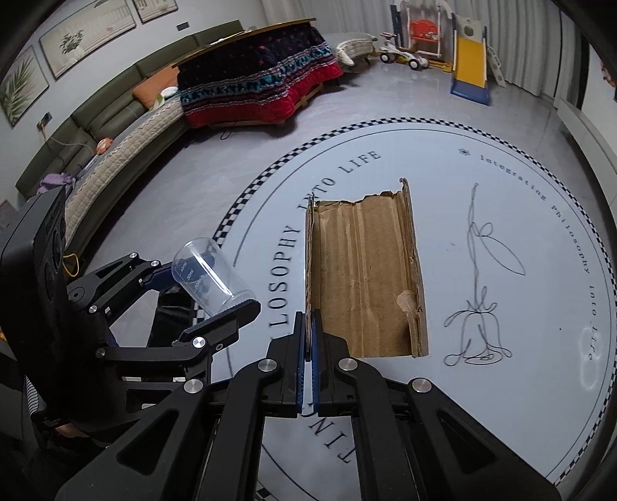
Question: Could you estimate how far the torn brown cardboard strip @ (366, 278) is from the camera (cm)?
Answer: 11.8

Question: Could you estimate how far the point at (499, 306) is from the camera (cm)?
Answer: 21.8

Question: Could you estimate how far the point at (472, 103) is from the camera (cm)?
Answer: 124.2

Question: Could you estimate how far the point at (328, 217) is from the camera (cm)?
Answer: 13.9

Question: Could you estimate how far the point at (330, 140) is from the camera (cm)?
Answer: 44.0

